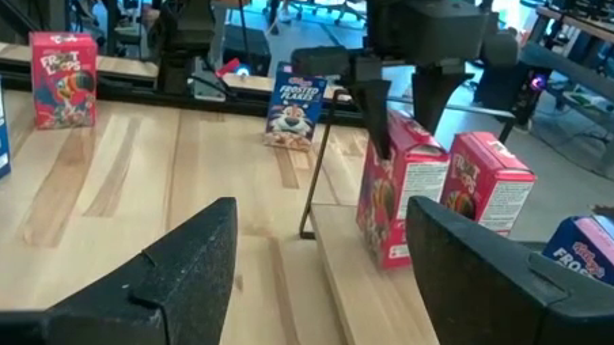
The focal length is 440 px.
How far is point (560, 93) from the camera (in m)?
3.543
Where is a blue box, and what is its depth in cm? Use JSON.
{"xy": [590, 247], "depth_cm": 30.5}
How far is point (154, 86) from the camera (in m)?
0.738
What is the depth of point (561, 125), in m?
3.664
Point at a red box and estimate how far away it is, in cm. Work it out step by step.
Pixel: (63, 50)
Endpoints: (63, 33), (63, 126)
Apparent size = 126 - 33 = 93 px
True size ≈ 12.5 cm
Distance from the camera = focal length * true size / apparent size = 440 * 12.5 / 93 = 59.1 cm
